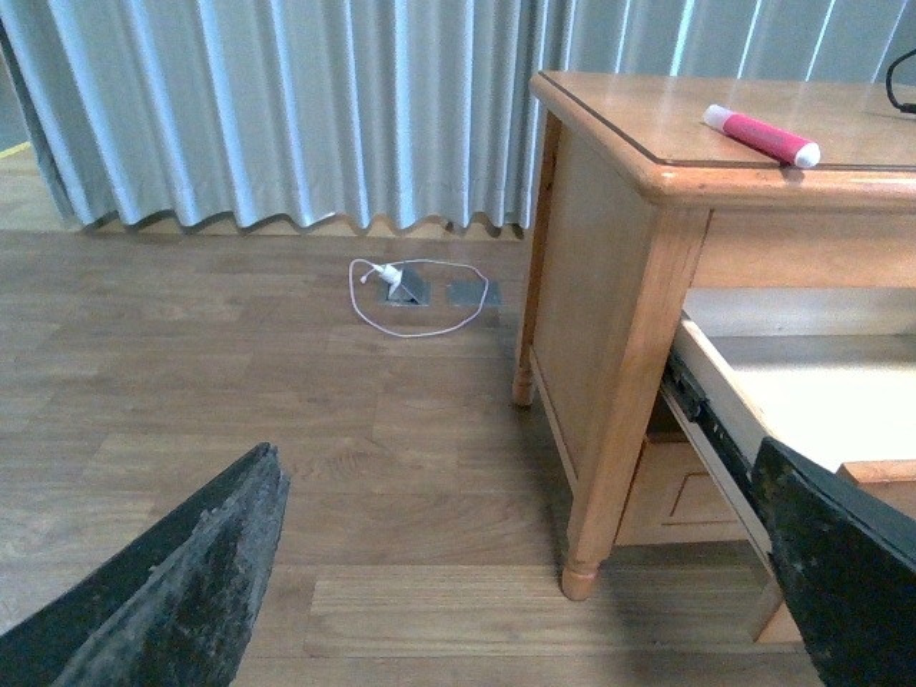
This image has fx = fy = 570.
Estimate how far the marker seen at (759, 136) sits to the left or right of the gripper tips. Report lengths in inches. Right by 7.8 in
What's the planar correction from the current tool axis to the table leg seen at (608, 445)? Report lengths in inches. Right by 5.0 in and down by 10.1 in
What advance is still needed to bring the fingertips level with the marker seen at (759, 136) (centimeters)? About 33.2 cm
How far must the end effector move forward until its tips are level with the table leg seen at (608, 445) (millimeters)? About 321 mm
